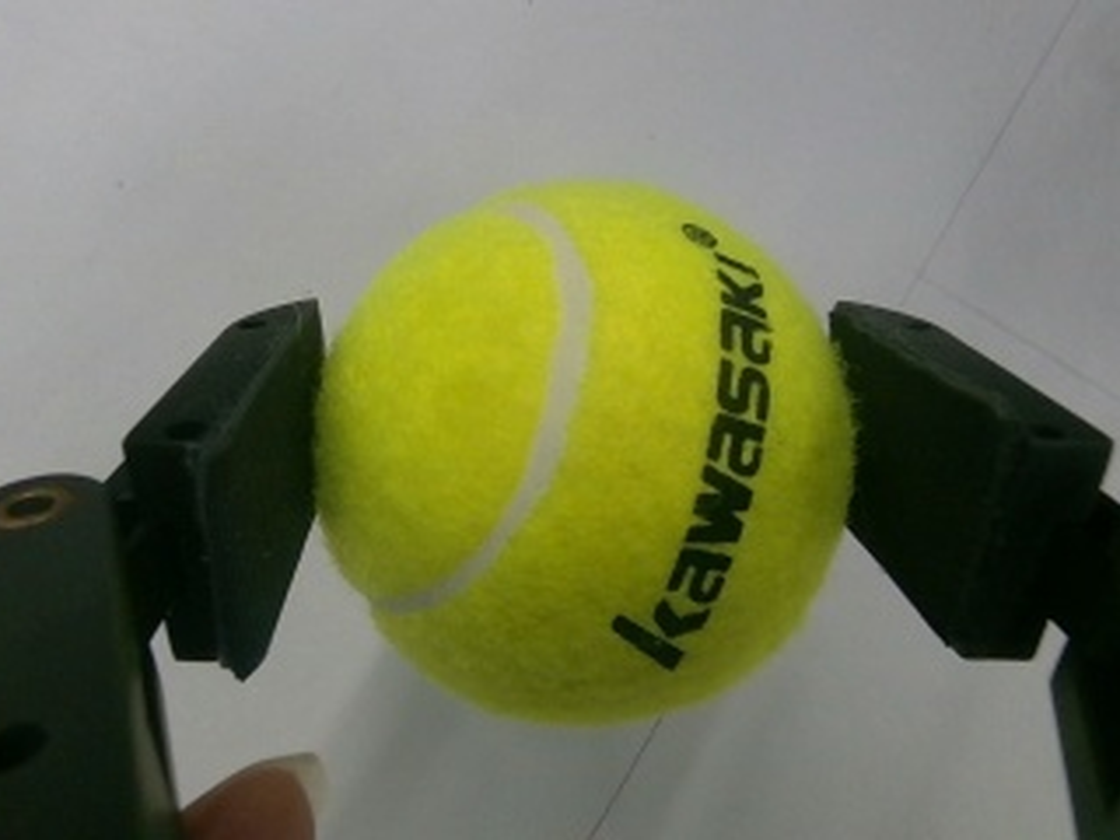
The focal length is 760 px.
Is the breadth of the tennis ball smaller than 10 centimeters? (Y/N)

Y

